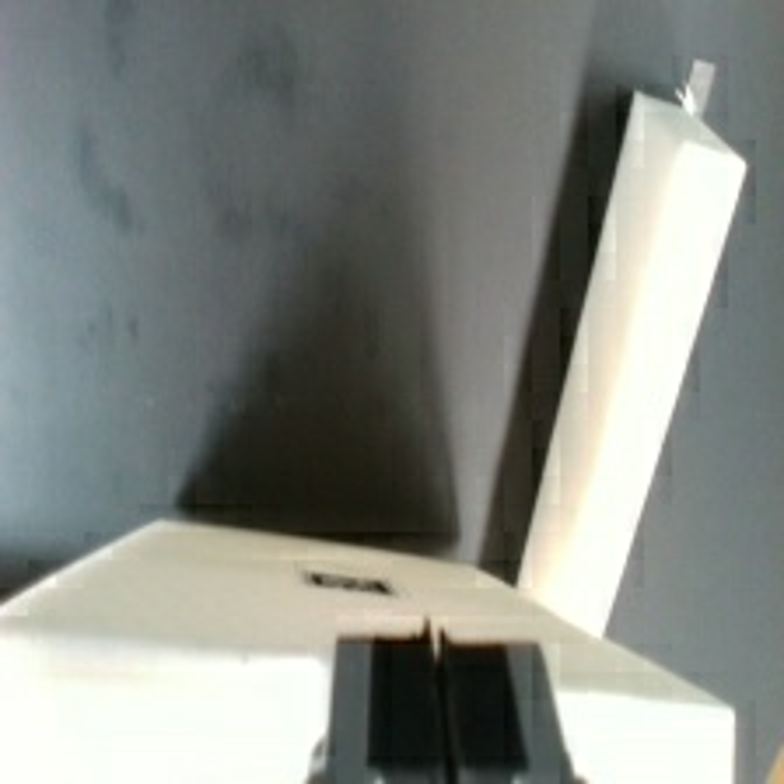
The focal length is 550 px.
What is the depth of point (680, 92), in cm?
18.2
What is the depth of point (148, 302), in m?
0.181
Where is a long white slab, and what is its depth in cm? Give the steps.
Location: (631, 351)
Endpoints: (575, 354), (680, 379)
Span in the image = √((680 − 575)² + (379 − 354)²) = 108 px
Real span ≈ 3.5 cm
Distance from the camera = focal length × real span ÷ span in the image = 550 × 3.5 ÷ 108 = 17.8 cm
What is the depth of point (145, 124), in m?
0.165
